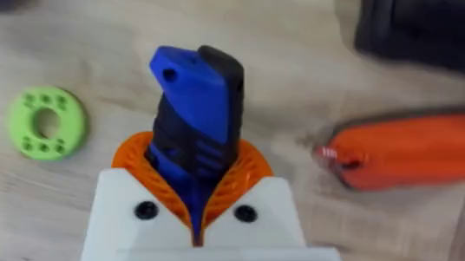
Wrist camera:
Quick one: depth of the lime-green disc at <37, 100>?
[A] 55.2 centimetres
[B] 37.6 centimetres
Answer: B
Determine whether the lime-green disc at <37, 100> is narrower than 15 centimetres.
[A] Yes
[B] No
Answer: A
